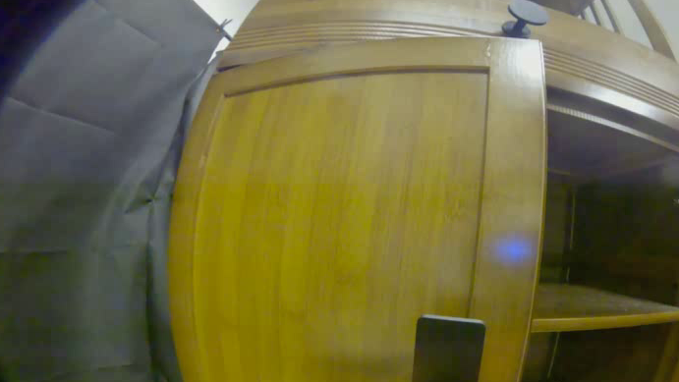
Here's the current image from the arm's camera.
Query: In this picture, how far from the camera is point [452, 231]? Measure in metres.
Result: 0.141 metres from the camera.
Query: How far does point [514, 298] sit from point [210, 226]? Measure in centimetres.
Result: ~18.2 centimetres
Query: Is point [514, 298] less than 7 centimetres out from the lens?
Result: no
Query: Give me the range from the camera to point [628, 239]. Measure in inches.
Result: Depth: 12.4 inches.
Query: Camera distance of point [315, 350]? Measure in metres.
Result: Maybe 0.156 metres.
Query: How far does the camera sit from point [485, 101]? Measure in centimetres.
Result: Approximately 14.6 centimetres.
